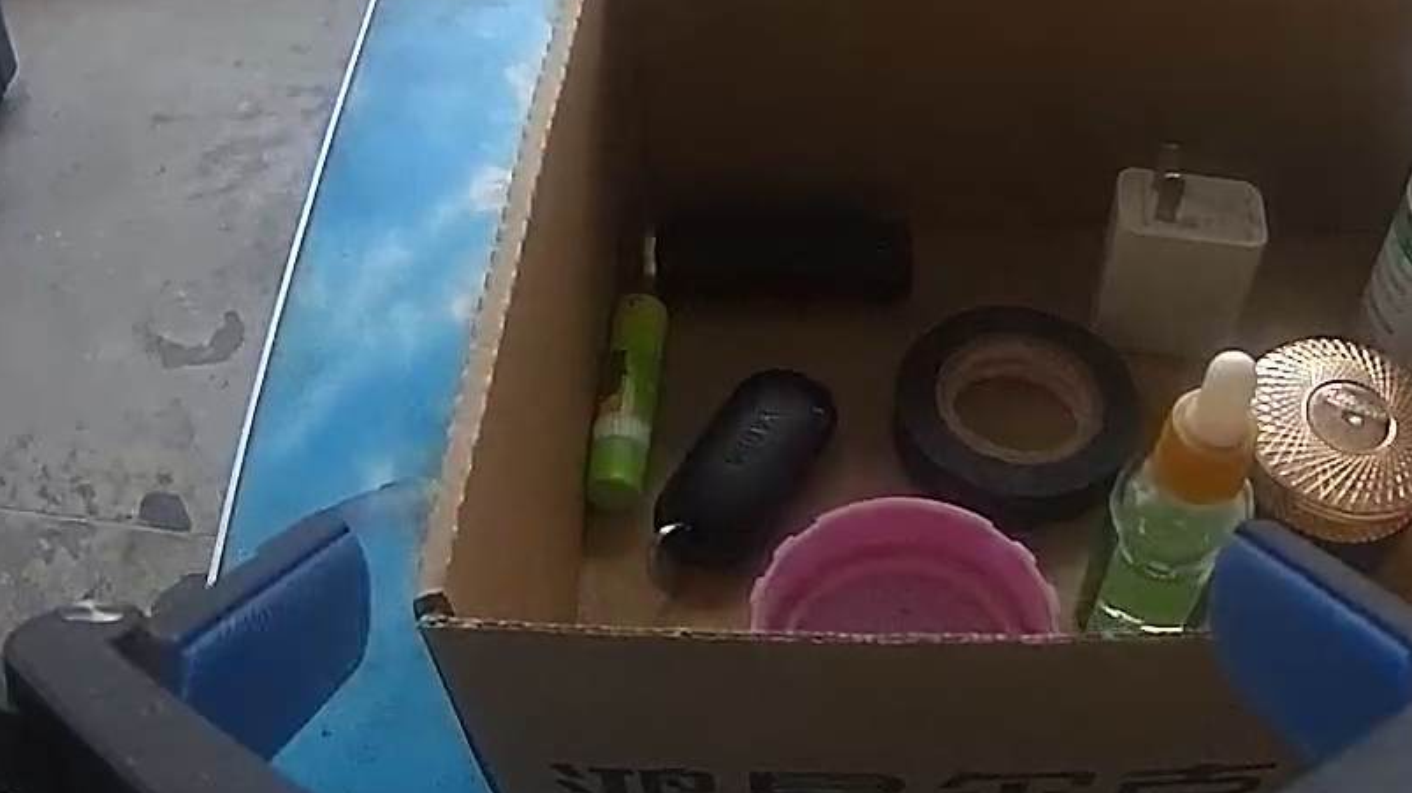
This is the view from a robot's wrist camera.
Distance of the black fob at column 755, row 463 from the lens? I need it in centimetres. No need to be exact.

Roughly 31cm.

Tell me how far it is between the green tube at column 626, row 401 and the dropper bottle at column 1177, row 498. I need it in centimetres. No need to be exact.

It comes to 14cm.

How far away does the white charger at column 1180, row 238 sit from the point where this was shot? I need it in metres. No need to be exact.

About 0.33m from the camera.

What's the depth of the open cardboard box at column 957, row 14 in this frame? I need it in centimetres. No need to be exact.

Close to 34cm.

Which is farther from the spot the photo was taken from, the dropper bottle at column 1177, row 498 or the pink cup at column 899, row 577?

The pink cup is further away.

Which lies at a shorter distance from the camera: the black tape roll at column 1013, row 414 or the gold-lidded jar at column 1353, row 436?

The closer one is the gold-lidded jar.

